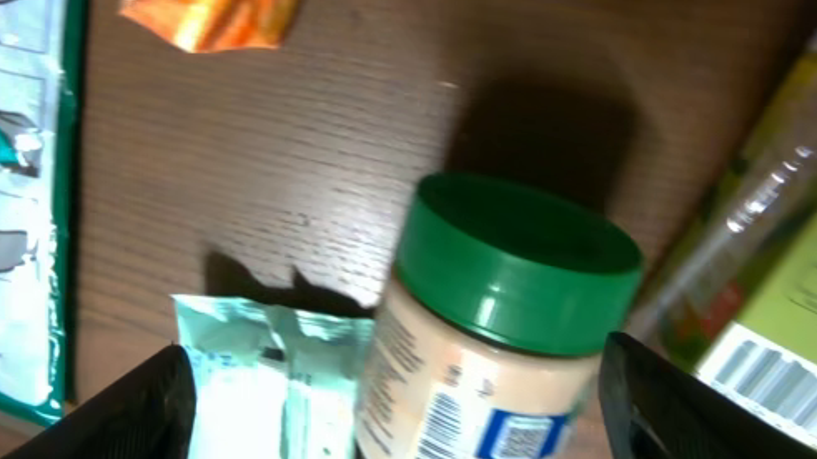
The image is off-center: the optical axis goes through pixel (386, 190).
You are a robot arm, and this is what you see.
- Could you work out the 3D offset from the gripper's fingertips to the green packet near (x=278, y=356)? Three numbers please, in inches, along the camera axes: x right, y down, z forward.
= (-1.5, 1.0, 4.0)
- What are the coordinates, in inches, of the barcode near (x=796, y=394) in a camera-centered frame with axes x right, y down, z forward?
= (3.9, 1.9, 5.1)
